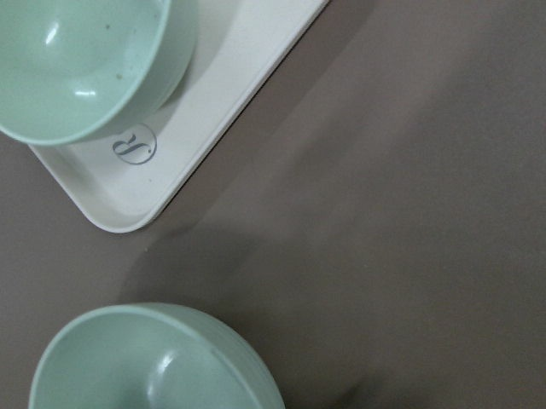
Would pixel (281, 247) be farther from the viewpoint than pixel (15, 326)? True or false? false
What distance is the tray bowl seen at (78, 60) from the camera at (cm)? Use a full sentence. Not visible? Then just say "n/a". The estimated depth of the tray bowl seen at (78, 60) from the camera is 23.0 cm.
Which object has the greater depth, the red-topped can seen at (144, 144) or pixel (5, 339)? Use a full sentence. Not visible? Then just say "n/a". n/a
